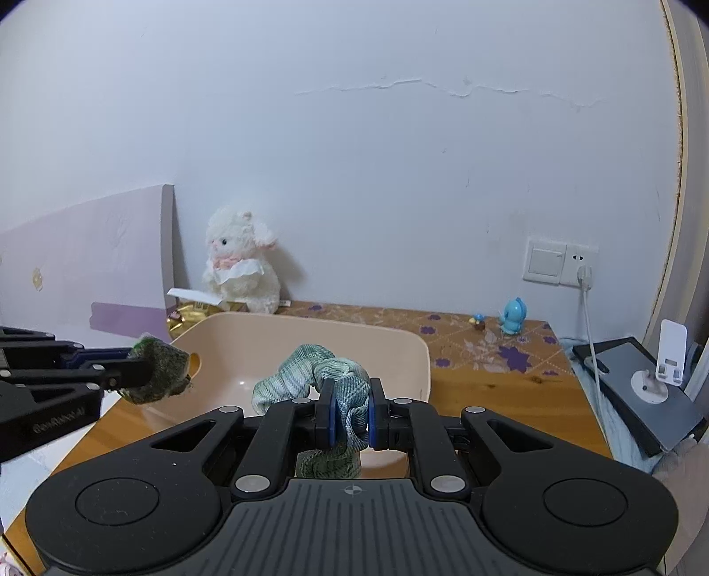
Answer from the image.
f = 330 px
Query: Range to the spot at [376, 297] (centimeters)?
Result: 70.3 centimeters
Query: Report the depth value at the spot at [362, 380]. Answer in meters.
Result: 0.132 meters
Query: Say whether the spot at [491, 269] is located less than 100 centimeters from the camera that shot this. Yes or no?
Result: Yes
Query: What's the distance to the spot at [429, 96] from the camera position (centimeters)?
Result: 50.0 centimeters
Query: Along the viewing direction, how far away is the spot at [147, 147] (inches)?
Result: 24.8 inches
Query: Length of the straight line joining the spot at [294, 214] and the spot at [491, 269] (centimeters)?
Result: 41.7 centimeters
